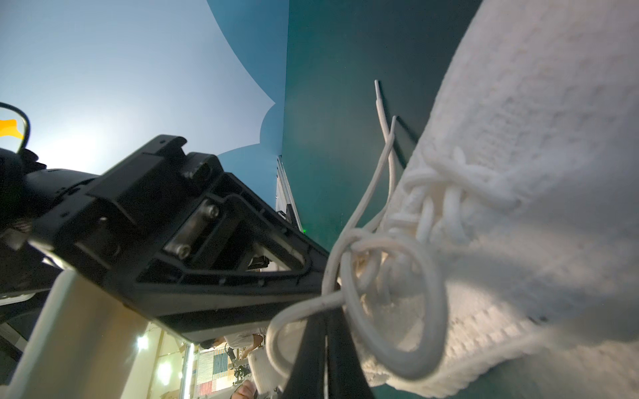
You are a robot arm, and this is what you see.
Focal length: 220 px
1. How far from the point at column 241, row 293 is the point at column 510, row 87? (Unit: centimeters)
12.0
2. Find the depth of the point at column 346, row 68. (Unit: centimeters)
24.4
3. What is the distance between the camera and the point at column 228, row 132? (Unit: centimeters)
67.3
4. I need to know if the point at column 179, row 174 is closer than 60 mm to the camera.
no
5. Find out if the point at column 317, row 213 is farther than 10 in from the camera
yes
